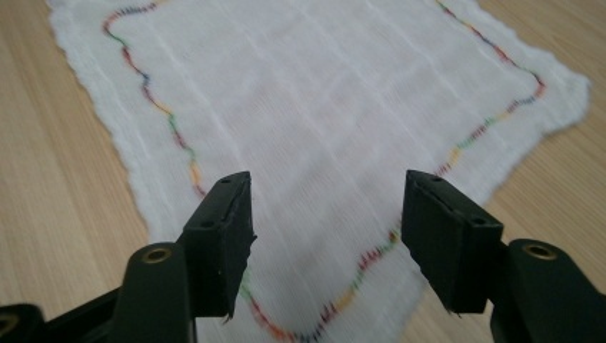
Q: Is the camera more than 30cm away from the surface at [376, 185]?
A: No
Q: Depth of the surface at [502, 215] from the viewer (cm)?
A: Approximately 16.1cm
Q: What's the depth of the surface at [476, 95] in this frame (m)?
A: Approximately 0.201m
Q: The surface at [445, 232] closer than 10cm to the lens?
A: Yes
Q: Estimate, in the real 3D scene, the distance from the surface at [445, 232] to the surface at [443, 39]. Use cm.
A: Approximately 19.9cm
